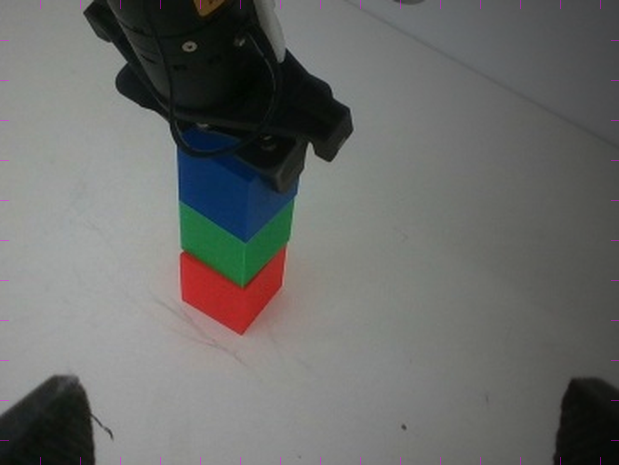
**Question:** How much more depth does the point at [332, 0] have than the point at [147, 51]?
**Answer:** 48.9 cm

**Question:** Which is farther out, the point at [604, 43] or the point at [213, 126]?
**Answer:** The point at [604, 43]

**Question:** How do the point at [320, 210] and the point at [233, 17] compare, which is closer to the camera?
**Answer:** The point at [233, 17]

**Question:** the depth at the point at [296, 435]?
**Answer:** 48.3 cm

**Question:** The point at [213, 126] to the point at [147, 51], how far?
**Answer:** 7.7 cm

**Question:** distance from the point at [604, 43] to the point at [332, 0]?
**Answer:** 27.5 cm

